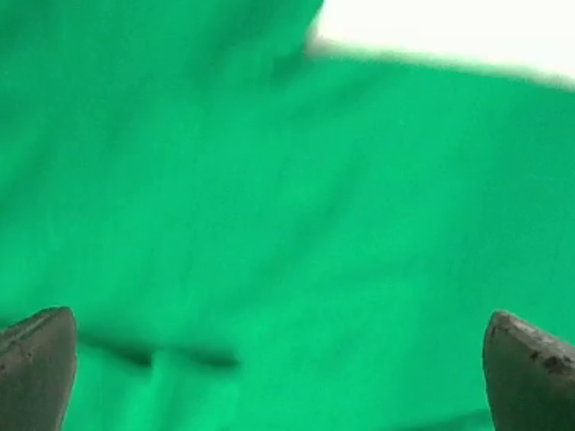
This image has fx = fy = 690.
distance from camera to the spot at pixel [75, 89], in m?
0.241m
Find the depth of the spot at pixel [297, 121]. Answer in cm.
29.3cm
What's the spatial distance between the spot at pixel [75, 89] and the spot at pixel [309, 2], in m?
0.102m
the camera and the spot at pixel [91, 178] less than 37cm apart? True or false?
True
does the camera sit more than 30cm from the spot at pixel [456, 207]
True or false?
True
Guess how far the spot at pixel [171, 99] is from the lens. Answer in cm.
26.1cm
